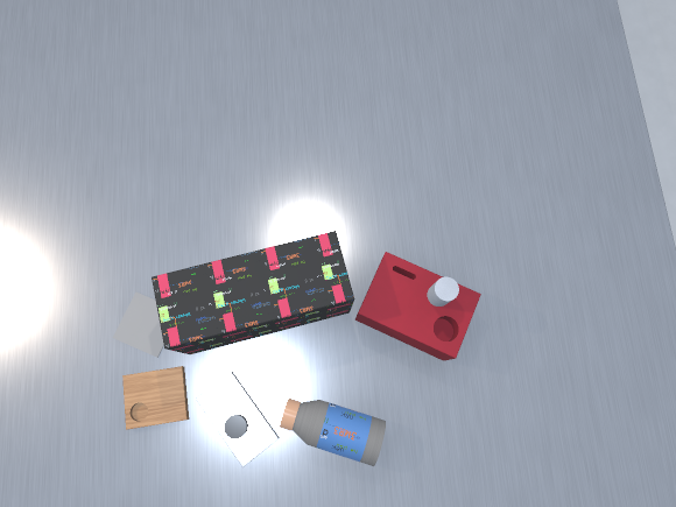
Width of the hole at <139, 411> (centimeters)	1.9
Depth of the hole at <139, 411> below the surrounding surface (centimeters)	0.6
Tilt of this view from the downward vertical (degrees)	13
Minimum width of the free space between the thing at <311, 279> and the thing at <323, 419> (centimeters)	7.1
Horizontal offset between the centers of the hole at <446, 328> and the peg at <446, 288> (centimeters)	3.4
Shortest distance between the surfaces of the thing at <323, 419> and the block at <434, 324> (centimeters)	8.3
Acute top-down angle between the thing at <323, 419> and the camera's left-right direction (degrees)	17
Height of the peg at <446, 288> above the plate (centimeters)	4.0
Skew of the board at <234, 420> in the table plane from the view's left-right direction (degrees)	52
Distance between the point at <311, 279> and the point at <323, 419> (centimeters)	14.3
